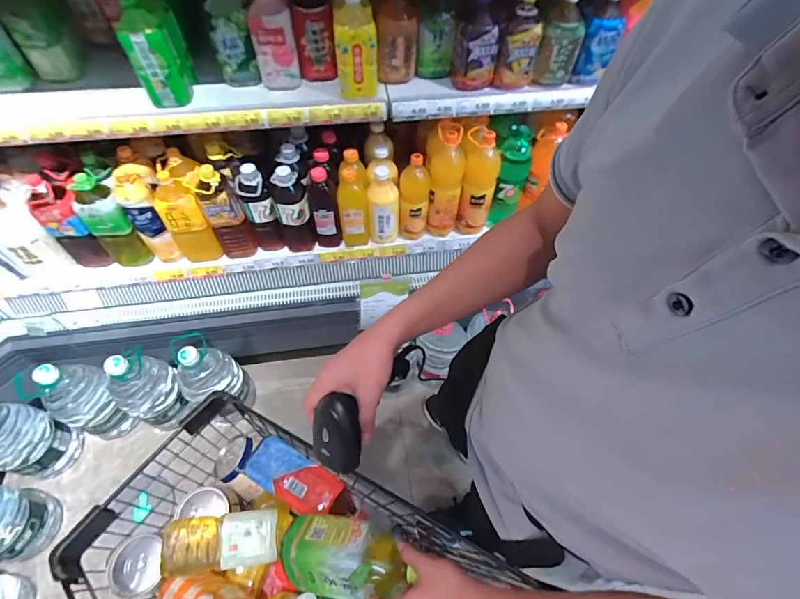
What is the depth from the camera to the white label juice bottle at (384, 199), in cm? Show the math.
Opposite edges: (382, 164), (382, 244)
Physical span parallel to the image plane ≈ 24.2 cm
Apparent span = 244 − 164 = 80 px
Focal length ≈ 410 px
Depth = focal length × physical span / apparent span = 410 × 24.2 / 80 = 124.0 cm
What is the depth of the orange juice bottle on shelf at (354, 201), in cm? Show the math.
Opposite edges: (347, 165), (358, 246)
Physical span parallel to the image plane ≈ 25.4 cm
Apparent span = √((358 − 347)² + (246 − 165)²) = 82 px
Depth = focal length × physical span / apparent span = 410 × 25.4 / 82 = 127.0 cm
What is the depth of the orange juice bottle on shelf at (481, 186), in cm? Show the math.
Opposite edges: (484, 125), (475, 234)
Physical span parallel to the image plane ≈ 32.8 cm
Apparent span = √((484 − 475)² + (234 − 125)²) = 109 px
Depth = focal length × physical span / apparent span = 410 × 32.8 / 109 = 123.4 cm
